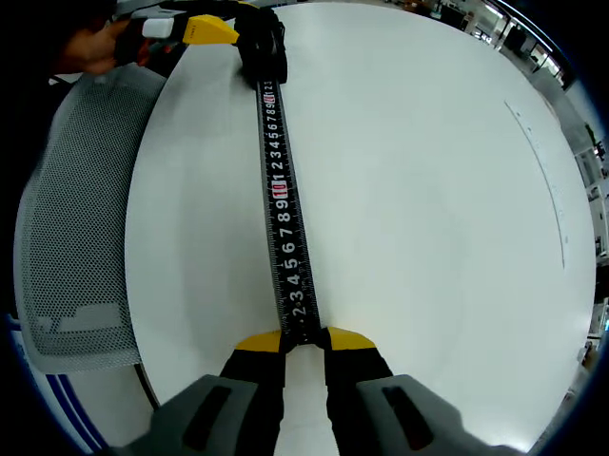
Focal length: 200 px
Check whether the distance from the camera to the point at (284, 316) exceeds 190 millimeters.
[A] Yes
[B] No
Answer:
B
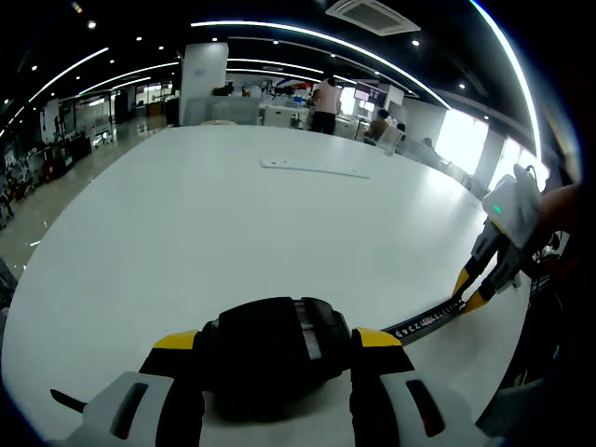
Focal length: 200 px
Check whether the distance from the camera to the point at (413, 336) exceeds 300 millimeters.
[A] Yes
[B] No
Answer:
B
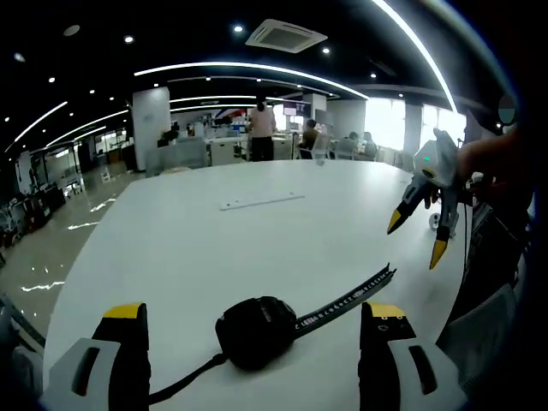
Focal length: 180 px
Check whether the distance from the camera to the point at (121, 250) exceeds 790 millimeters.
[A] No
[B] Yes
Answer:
A
